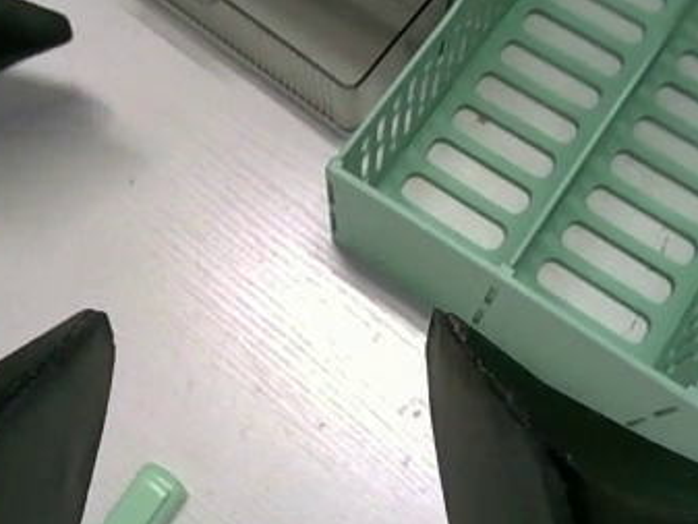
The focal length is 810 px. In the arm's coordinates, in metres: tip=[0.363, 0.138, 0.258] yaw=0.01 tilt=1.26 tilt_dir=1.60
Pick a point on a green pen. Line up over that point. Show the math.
Green pen: at (152, 500)
Going straight down, the gripper lands at: (322, 467)
Gap right in the image ≈ -0.076 m
Gap up in the image ≈ -0.016 m
Image right, in the arm's axes = (cos(yaw), sin(yaw)) = (cos(0.01), sin(0.01)) = (1.000, 0.010)
Image up, in the arm's axes = (-sin(yaw), cos(yaw)) = (-0.010, 1.000)
Move = gap right × image right + gap up × image up = -0.076 × (1.000, 0.010) + (-0.016) × (-0.010, 1.000) = (-0.076, -0.017) m
Goal = tip + move = (0.363, 0.138) + (-0.076, -0.017) = (0.287, 0.121) m
Length of the move = √((-0.076)² + (-0.017)²) = 0.078 m
Already lined up (within 0.02 m)? 0.078 ≥ 0.02, so no
